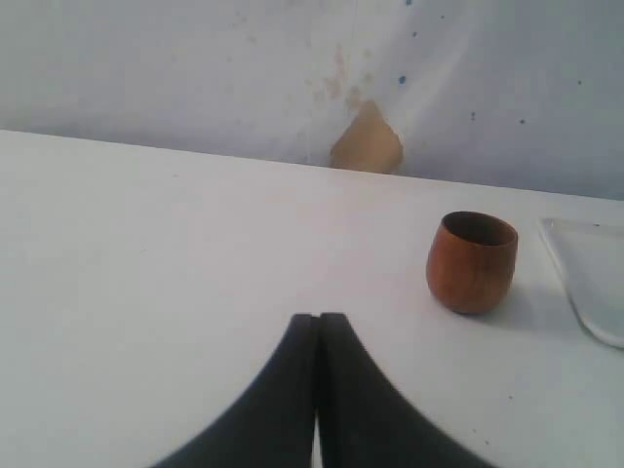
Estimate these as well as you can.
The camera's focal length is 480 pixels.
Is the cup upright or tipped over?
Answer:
Upright
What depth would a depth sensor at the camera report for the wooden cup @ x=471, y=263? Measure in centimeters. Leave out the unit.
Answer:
33.6
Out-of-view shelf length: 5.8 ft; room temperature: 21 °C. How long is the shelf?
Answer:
5.8 ft
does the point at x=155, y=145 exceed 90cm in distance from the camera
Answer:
No
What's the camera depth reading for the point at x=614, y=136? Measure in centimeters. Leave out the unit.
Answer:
58.1
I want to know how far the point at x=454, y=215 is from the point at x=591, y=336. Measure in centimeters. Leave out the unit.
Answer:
13.1
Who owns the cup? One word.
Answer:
Unknown
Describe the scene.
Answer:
A reddish-brown cup stands on a plain white surface, with part of a white tray-like object at the right edge. Behind the surface is a pale, marked wall or backdrop with a tan patch. A dark pointed shape, probably part of the gripper, rises from the bottom of the view.
